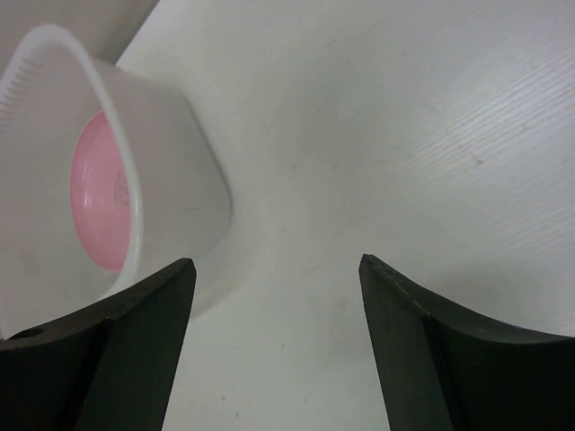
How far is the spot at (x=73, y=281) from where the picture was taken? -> 51 cm.
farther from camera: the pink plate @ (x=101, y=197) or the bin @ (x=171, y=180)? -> The pink plate.
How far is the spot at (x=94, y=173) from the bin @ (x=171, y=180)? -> 22 cm.
